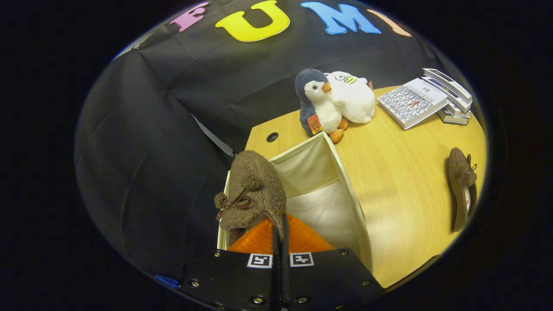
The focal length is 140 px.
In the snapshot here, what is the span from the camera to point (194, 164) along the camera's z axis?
0.694 metres

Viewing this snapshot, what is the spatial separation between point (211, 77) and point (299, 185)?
72.5 cm

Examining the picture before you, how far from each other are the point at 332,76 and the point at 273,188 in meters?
0.394

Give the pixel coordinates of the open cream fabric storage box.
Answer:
[345, 181]

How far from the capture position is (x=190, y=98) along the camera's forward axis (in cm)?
62.2

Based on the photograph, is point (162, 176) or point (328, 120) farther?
point (162, 176)

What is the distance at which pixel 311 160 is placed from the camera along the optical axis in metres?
0.232

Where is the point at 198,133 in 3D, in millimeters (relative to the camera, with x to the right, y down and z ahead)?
(-487, -187, 734)

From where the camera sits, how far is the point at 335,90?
31.6cm

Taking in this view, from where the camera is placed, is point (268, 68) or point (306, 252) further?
point (268, 68)

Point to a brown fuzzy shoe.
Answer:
[252, 194]

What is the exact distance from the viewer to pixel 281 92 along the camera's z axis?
631 millimetres

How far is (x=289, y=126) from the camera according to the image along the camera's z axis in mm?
549

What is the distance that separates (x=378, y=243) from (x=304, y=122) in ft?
1.232

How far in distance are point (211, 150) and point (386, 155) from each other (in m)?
0.855

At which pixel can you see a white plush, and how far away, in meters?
(352, 97), 0.307 meters

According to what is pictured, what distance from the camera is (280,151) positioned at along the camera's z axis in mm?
500

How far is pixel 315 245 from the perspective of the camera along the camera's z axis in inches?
3.24

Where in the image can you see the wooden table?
[402,181]

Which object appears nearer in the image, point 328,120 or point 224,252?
point 224,252

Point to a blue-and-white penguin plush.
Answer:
[317,103]

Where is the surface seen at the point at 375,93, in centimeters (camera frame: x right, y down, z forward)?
(39.9, -32.7, 42.9)
